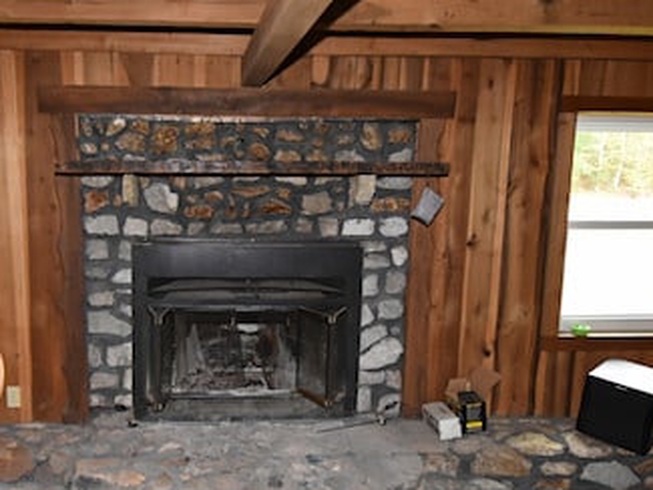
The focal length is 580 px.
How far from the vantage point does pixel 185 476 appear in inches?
98.2

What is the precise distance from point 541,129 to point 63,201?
2472 millimetres

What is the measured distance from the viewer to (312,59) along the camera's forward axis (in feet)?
9.58

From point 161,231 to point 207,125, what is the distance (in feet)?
1.90

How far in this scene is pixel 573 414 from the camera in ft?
11.4

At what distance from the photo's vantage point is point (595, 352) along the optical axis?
3486 mm

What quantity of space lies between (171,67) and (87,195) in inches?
29.7

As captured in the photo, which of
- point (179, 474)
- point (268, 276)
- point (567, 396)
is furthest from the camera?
point (567, 396)

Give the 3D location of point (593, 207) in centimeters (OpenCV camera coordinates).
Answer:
(140, -19, 347)

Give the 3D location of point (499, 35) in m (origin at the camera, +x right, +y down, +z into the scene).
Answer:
(0.80, -1.00, 3.04)

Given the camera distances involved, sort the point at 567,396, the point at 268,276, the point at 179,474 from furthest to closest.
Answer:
the point at 567,396 > the point at 268,276 > the point at 179,474

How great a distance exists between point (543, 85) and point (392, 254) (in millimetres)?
1136

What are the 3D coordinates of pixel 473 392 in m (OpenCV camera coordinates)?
(0.75, 0.79, 3.26)

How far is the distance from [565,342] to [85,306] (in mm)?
2578

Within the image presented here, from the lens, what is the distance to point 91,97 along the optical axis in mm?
2690

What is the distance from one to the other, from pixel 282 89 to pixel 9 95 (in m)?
1.33

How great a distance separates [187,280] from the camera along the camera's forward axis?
2.92m

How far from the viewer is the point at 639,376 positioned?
10.6 feet

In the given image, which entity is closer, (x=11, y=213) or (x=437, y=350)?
(x=11, y=213)

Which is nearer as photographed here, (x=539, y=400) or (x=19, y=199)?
(x=19, y=199)

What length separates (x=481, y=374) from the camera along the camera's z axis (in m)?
3.31

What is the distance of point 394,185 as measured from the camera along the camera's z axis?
3120 millimetres

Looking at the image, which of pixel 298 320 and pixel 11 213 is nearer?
pixel 11 213
